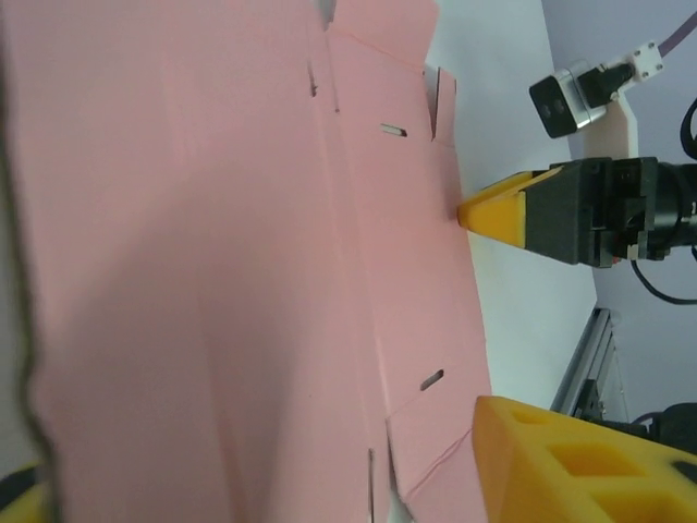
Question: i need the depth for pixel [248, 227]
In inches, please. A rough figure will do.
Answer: around 6 inches

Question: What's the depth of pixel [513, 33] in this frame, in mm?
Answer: around 447 millimetres

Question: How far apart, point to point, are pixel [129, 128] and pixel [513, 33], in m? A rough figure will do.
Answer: around 0.45 metres

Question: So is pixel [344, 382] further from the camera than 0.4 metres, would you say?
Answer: nope

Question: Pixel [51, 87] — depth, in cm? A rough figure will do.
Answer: around 11 centimetres

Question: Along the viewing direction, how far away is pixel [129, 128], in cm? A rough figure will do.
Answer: around 13 centimetres

